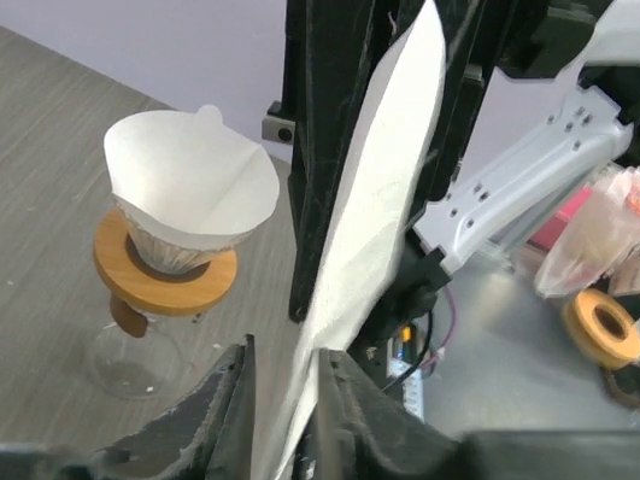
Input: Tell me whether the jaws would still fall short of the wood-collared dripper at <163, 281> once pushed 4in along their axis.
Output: yes
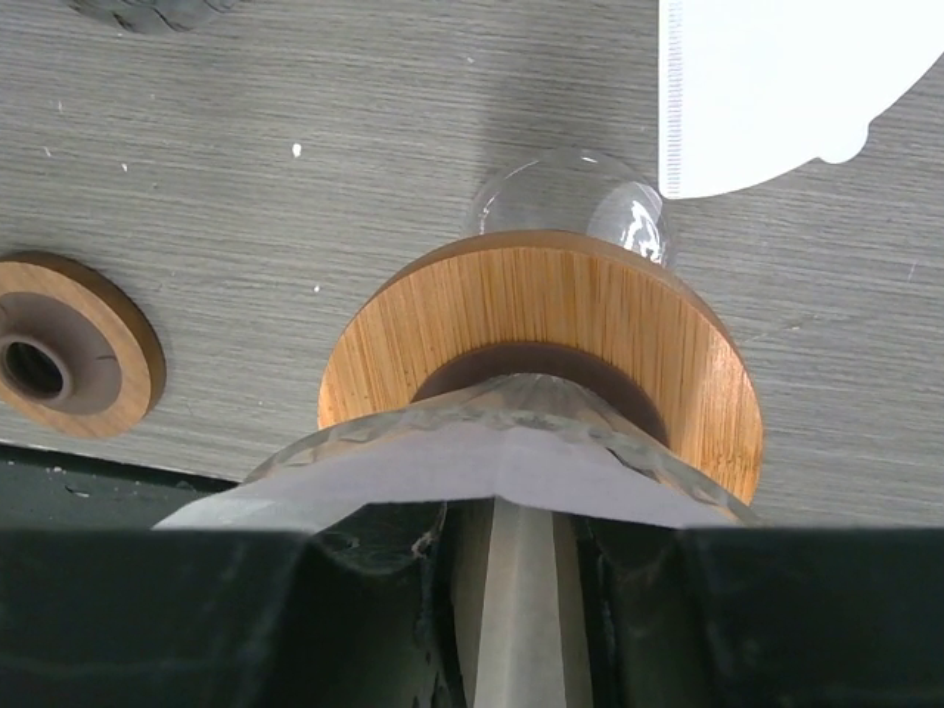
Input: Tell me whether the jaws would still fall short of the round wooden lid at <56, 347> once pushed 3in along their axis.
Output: yes
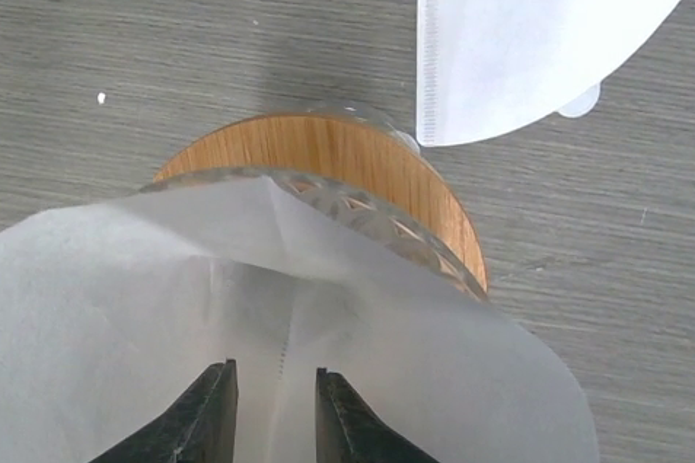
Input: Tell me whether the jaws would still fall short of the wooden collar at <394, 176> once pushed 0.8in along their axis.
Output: yes
